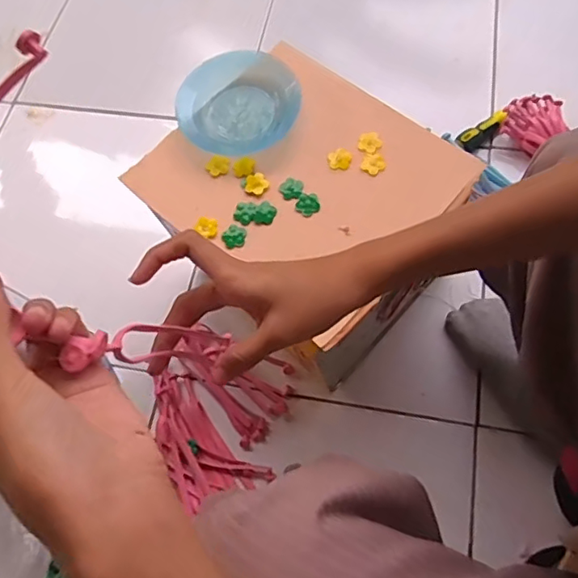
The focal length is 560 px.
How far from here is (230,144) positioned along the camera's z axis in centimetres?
54.4

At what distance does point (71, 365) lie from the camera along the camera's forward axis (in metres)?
0.26

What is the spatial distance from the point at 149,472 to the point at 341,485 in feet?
0.50

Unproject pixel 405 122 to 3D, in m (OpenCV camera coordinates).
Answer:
(0.118, -0.169, 0.539)

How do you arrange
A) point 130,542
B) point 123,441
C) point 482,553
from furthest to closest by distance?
1. point 482,553
2. point 123,441
3. point 130,542

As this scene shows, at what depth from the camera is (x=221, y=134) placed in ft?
1.80

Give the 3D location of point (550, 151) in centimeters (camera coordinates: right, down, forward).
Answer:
(19.8, -10.5, 40.1)

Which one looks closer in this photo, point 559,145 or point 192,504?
point 559,145

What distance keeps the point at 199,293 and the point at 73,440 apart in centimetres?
14.5

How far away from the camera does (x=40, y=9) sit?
101.4 centimetres

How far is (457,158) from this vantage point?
51.2cm

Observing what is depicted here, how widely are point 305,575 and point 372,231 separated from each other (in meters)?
0.30

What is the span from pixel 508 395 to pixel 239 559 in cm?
47.5

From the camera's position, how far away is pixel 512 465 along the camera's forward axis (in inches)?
25.57

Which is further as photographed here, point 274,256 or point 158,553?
point 274,256

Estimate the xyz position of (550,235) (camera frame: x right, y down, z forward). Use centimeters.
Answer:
(15.7, -3.3, 32.2)

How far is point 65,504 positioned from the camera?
20.5 cm

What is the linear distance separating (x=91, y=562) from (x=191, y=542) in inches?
1.63

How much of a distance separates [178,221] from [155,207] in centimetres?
2.7

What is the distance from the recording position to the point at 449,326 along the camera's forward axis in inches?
27.71

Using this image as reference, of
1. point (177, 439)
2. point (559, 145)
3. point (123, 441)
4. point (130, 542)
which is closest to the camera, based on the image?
point (130, 542)

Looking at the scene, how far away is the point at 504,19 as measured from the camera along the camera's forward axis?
0.95 m

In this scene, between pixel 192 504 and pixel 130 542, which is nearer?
pixel 130 542
